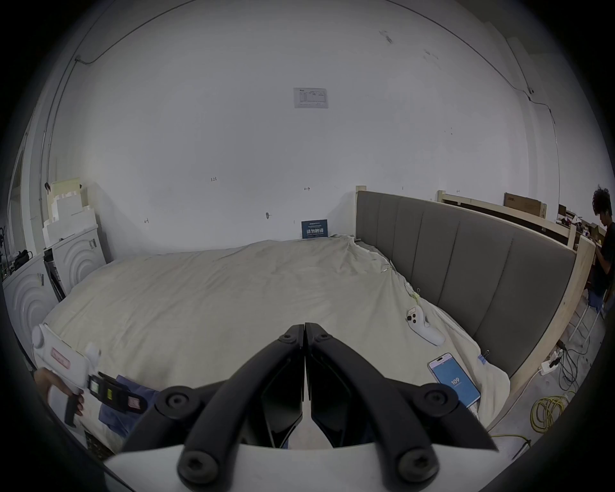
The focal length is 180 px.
- Depth to point (337,123), please.
- 1021 mm.
- Depth to the headboard seen at (465,266), please.
- 346 mm.
- Depth to point (180,202), please.
- 1043 mm.
- Depth to point (321,121), please.
- 1005 mm.
- Depth to point (338,288), please.
- 615 mm.
- Depth to point (257,344), please.
- 409 mm.
